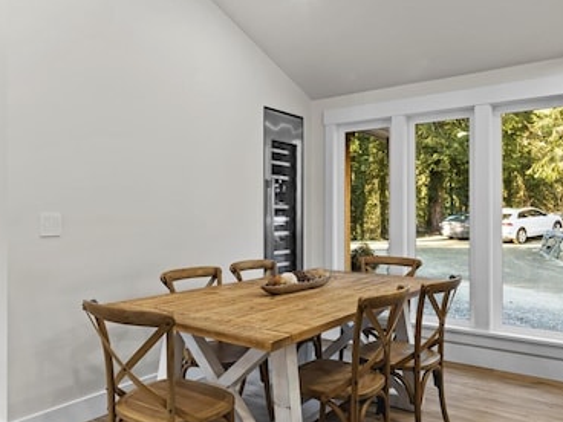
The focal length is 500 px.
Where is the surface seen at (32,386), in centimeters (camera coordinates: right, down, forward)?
(-137, 96, 260)

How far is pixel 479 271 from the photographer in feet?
13.4

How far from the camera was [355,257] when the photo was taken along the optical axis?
493cm

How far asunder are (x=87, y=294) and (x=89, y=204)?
1.77ft

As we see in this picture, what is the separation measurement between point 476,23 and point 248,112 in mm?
1817

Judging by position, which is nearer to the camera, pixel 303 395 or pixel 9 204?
pixel 303 395

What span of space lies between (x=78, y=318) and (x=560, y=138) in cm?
366

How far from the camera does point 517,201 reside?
4.06 m

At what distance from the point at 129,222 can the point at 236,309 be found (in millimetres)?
1276

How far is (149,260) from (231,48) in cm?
191

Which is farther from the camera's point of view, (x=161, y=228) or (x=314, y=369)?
(x=161, y=228)

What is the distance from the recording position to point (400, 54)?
4.13m

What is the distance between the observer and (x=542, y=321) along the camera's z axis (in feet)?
12.9

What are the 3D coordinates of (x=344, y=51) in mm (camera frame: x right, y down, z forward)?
(511, -1300, 4227)

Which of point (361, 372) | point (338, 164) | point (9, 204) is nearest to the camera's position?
point (361, 372)

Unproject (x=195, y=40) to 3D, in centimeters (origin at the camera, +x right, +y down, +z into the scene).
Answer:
(-65, -126, 377)

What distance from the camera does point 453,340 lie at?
13.6 ft

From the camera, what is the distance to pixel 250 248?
4264mm

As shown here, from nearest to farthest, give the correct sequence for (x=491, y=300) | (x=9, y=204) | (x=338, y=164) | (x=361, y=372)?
(x=361, y=372)
(x=9, y=204)
(x=491, y=300)
(x=338, y=164)

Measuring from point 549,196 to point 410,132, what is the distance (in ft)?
4.10

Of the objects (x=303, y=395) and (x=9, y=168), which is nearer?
(x=303, y=395)

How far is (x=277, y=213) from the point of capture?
4.66m

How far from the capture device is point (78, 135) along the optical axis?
2885mm
